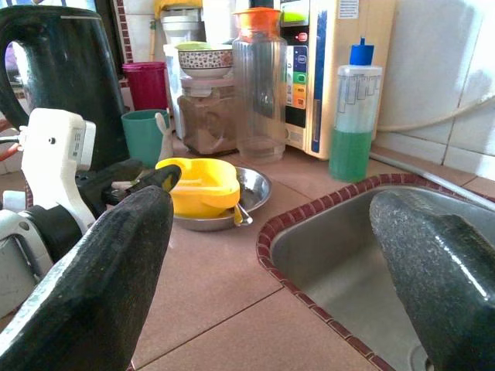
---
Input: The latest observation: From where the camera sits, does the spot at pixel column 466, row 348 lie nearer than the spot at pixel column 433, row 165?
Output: yes
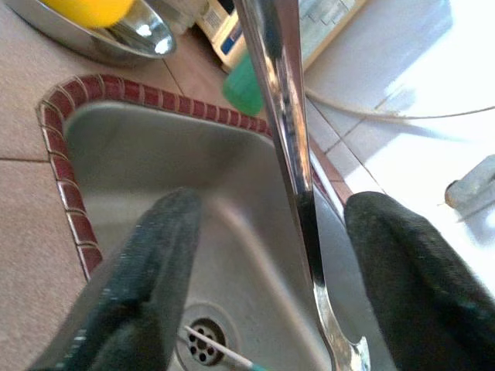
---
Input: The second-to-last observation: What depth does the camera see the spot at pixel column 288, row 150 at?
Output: approximately 24.1 inches
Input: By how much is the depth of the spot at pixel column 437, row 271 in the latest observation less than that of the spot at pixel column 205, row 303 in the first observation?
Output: 8.5 inches
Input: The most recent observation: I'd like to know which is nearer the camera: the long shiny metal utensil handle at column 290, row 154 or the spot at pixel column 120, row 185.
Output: the long shiny metal utensil handle at column 290, row 154
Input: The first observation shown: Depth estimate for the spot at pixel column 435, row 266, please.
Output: approximately 2.7 inches
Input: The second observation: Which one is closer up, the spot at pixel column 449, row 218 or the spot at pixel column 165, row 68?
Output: the spot at pixel column 165, row 68
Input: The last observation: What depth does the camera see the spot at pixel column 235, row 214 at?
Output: approximately 18.1 inches
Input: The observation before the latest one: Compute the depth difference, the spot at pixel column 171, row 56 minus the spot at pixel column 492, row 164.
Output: approximately 5.9 inches
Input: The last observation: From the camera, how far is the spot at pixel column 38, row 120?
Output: approximately 7.0 inches
